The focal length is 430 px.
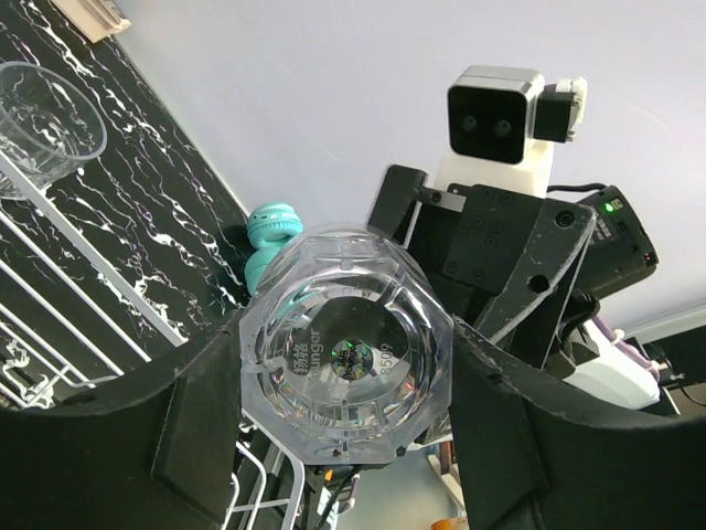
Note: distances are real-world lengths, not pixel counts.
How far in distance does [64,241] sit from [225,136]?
364 millimetres

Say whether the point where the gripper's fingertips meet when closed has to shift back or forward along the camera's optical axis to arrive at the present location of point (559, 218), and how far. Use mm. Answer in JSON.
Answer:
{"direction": "forward", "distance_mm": 40}

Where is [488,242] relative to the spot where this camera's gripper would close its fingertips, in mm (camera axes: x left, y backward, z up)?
(-68, -63, 32)

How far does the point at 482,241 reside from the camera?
0.213 m

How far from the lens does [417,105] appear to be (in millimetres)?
635

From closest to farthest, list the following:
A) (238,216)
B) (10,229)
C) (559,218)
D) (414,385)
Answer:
(414,385) < (559,218) < (10,229) < (238,216)

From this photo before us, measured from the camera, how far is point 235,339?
0.119 meters

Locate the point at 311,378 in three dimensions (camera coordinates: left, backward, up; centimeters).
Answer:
(1.3, -12.8, -3.2)

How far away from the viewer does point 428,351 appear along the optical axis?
128 millimetres

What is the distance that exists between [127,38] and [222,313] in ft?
1.471

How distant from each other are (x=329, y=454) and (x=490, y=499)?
53mm

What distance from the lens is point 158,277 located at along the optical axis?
471mm

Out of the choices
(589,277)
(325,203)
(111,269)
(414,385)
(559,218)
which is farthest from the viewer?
(325,203)

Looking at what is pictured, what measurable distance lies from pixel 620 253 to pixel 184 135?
580 mm

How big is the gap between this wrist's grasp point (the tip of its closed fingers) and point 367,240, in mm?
30

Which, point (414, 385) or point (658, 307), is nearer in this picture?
point (414, 385)

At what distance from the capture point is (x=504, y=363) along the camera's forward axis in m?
0.098

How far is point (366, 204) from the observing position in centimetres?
72.2

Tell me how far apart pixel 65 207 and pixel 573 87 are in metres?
0.434

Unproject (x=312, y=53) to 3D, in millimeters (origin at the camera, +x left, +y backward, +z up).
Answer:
(61, -621, 313)

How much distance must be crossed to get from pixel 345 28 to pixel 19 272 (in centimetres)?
49.8

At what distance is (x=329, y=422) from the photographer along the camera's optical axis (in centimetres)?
13.0

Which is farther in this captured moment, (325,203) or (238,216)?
(325,203)

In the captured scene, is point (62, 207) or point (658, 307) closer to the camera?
point (62, 207)

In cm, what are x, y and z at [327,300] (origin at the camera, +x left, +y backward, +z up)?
(0.8, -12.4, -0.9)

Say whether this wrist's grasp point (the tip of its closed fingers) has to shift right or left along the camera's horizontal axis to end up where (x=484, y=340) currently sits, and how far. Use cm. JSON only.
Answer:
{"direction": "right", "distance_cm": 3.7}

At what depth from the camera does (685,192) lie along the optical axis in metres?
0.639
